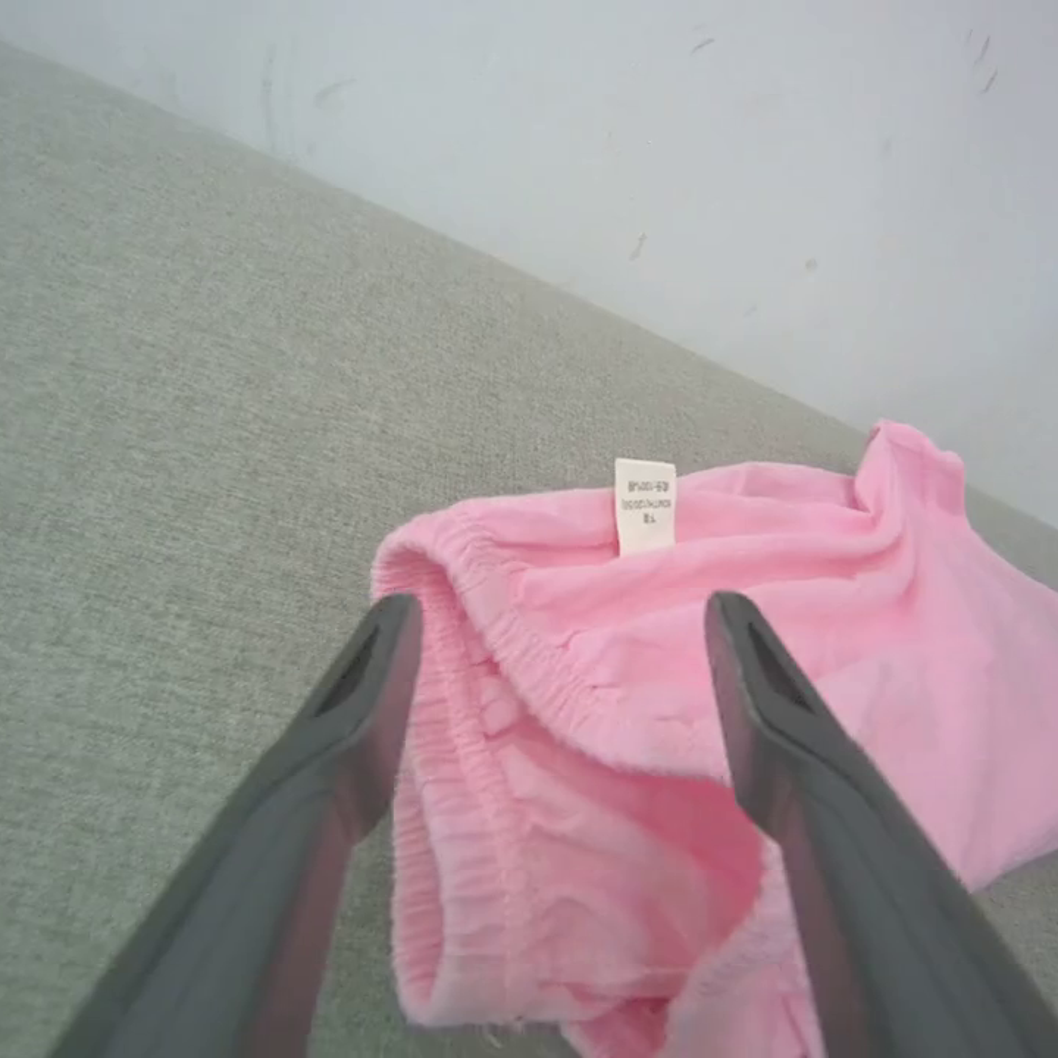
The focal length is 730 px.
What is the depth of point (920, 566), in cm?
29.5
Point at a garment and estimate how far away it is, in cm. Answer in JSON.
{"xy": [589, 898], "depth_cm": 14.6}
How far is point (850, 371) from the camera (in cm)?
62.3
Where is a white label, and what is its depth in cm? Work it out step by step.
Pixel: (642, 479)
Opposite edges: (645, 460), (645, 551)
Span in pixels = 551 - 460 = 91 px
Actual span ≈ 2.5 cm
Depth = focal length × actual span / span in pixels = 730 × 2.5 / 91 = 20.1 cm
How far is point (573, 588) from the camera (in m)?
0.183
